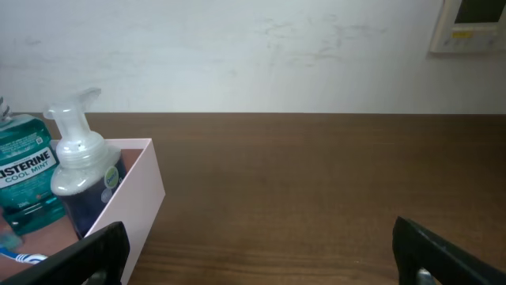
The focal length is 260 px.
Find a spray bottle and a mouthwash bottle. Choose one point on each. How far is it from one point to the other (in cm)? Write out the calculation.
Spray bottle: at (79, 161), depth ~ 24.5 cm
Mouthwash bottle: at (28, 178), depth ~ 29.6 cm
Offset across the image ~ 9.7 cm
Depth offset = 29.6 - 24.5 = 5.1 cm
Total distance = sqrt(offset across the image**2 + depth offset**2) = sqrt(9.7**2 + 5.1**2) = 11.0 cm
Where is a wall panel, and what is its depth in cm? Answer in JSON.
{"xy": [470, 23], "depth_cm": 49.3}
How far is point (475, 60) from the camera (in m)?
0.537
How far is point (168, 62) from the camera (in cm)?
58.8
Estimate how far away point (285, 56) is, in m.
0.565
